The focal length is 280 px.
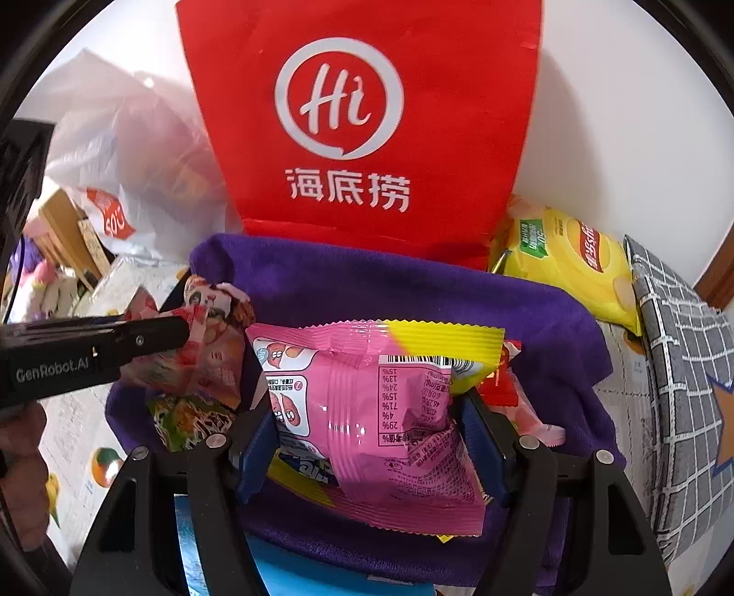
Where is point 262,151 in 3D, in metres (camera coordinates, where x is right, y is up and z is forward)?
(-0.082, 0.119, 0.174)

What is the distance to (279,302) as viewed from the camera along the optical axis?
23.3cm

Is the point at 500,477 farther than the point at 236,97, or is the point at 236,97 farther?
the point at 236,97

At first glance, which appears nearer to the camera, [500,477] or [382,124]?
[500,477]

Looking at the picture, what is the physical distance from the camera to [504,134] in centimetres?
12.1

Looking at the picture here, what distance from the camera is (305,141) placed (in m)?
0.161

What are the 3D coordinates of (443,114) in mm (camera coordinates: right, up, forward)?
(39, 108, 124)

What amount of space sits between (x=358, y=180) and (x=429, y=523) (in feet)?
0.643

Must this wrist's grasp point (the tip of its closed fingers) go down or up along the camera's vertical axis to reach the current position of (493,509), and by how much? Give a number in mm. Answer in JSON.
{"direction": "down", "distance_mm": 85}

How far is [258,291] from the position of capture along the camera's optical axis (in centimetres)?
24.1

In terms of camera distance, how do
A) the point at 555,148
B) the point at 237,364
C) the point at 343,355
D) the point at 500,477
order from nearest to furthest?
the point at 500,477
the point at 343,355
the point at 237,364
the point at 555,148

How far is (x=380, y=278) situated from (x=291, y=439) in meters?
0.159

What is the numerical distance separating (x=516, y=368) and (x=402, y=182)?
0.502 feet

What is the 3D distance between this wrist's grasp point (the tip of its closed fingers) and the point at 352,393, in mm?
45

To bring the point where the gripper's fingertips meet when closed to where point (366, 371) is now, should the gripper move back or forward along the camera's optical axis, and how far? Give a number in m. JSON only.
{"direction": "back", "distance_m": 0.040}

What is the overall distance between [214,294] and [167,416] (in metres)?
0.089

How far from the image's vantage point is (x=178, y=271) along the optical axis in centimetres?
27.1

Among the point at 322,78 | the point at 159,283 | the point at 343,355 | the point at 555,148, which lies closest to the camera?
the point at 343,355

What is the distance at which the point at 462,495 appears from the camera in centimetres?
8.7

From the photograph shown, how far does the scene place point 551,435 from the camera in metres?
0.128

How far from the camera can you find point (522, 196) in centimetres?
25.0

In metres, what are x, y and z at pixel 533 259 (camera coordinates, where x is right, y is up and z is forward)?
(0.132, 0.044, 0.203)

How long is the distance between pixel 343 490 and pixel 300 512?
7.8 cm

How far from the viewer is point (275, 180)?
0.639 feet

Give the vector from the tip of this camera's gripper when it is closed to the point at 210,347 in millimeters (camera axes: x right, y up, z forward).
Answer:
(-109, 13, 36)

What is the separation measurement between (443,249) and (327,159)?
105 millimetres

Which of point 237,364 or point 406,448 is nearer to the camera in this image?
point 406,448
